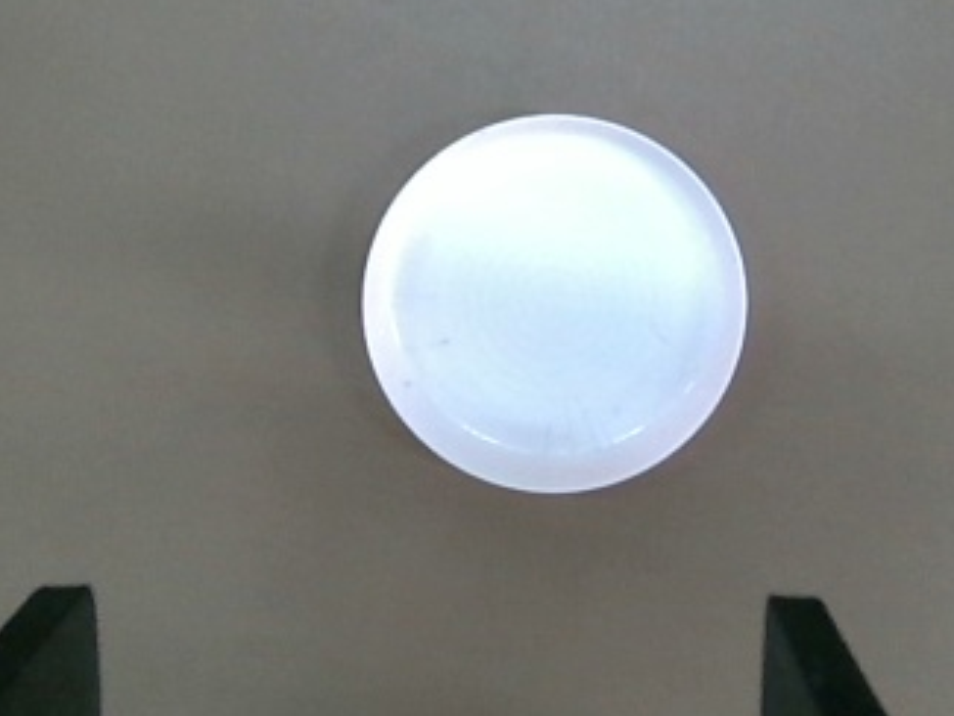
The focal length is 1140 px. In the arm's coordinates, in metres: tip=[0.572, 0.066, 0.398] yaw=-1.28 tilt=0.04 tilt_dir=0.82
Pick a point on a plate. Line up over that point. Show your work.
Plate: at (559, 303)
Where the gripper would land: (502, 266)
Offset right in the picture ≈ 0.028 m
Offset up in the picture ≈ -0.019 m
Picture right, in the arm's axes = (cos(yaw), sin(yaw)) = (cos(-1.28), sin(-1.28)) = (0.287, -0.958)
Picture up, in the arm's axes = (-sin(yaw), cos(yaw)) = (0.958, 0.287)
Move = offset right × picture right + offset up × picture up = 0.028 × (0.287, -0.958) + (-0.019) × (0.958, 0.287) = (-0.010, -0.032) m
Target = tip + move = (0.572, 0.066) + (-0.010, -0.032) = (0.562, 0.034) m
Distance to move = √((-0.010)² + (-0.032)²) = 0.034 m
Lined up already (within 0.02 m)? 0.034 ≥ 0.02, so no
